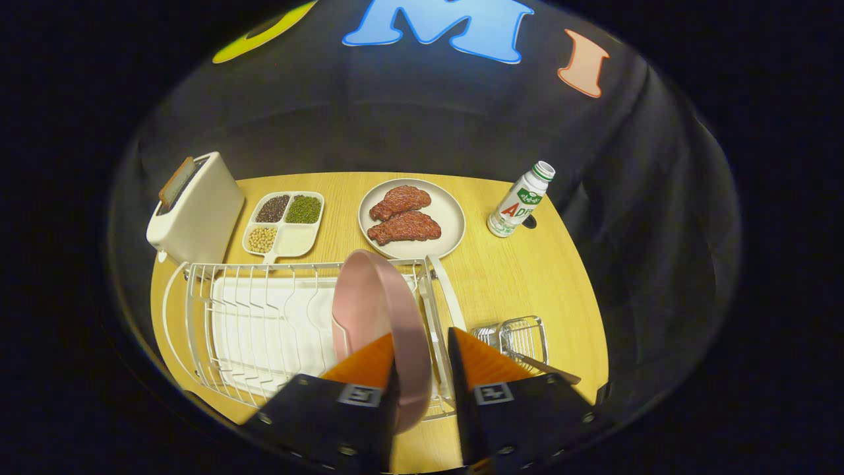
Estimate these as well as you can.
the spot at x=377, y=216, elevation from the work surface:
18 millimetres
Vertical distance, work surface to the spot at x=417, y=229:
17 millimetres
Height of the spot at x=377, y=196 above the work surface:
19 millimetres
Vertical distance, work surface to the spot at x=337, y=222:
0 millimetres
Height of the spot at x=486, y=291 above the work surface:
0 millimetres
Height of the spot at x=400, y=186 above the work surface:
24 millimetres
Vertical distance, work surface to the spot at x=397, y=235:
19 millimetres
